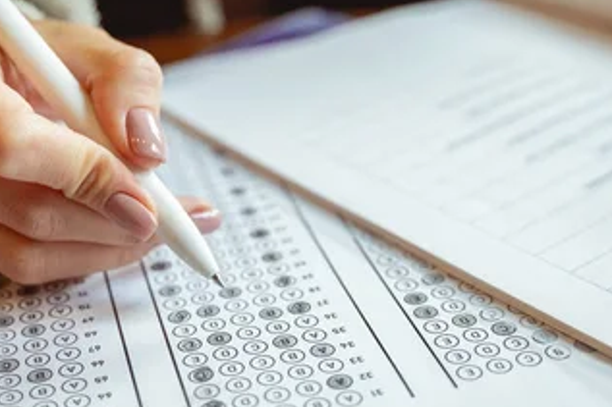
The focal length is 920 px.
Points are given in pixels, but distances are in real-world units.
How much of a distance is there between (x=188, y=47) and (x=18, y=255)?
0.36m

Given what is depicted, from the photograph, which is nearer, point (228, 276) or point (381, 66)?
point (228, 276)

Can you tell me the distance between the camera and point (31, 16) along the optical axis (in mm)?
436

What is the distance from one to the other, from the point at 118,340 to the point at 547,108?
265 mm

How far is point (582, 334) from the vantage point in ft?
0.99

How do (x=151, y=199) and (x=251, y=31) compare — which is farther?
(x=251, y=31)

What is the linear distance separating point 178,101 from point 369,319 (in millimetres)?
238

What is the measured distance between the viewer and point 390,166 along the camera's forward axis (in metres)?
0.43

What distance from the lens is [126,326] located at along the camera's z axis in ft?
1.06

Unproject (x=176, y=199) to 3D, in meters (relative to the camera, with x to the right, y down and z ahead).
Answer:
(-0.05, 0.00, 0.35)

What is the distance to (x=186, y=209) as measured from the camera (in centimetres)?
36

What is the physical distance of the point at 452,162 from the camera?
424mm

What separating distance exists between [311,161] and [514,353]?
0.17 m

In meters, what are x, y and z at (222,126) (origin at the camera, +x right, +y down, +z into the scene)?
(-0.04, -0.04, 0.48)

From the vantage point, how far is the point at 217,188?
0.43 meters

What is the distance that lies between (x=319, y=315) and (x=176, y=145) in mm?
182

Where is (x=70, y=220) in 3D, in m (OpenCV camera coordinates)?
(-0.09, 0.01, 0.33)

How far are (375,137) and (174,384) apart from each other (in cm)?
20

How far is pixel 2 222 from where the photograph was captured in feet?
1.11

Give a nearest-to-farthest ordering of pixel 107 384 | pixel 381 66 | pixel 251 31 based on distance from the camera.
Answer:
pixel 107 384 < pixel 381 66 < pixel 251 31

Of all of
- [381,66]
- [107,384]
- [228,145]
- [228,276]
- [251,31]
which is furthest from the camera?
[251,31]

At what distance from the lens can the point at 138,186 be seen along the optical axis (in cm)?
32
